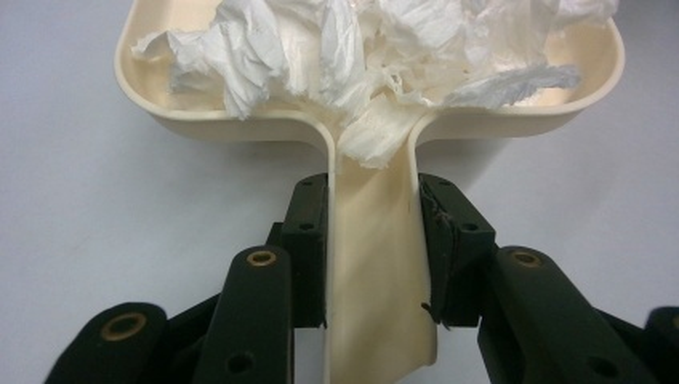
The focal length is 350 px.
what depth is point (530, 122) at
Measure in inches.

Its depth is about 4.0 in.

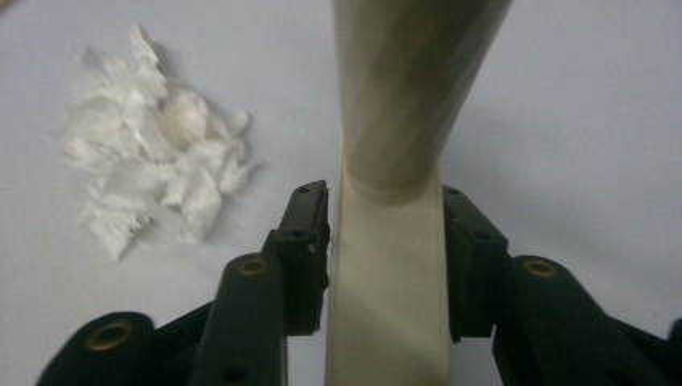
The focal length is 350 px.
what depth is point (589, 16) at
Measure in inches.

Its depth is about 8.5 in.

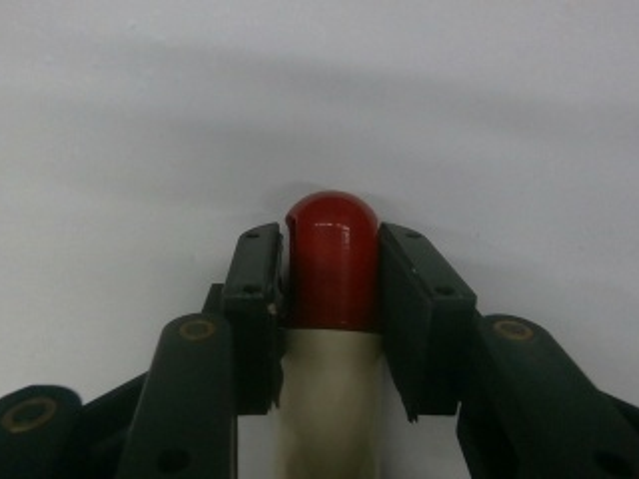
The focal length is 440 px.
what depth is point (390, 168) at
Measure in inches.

Its depth is about 4.7 in.

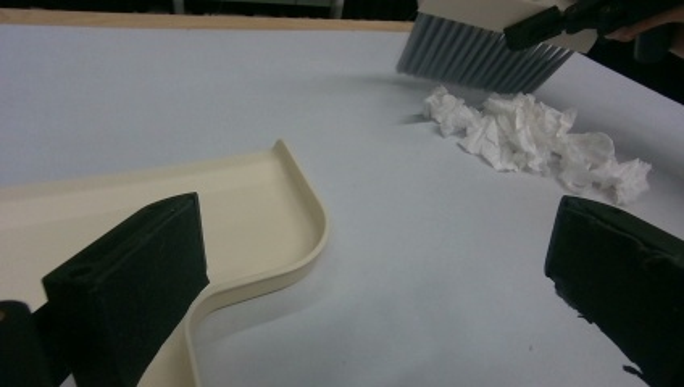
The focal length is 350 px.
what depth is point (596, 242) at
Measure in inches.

Its depth is about 2.9 in.

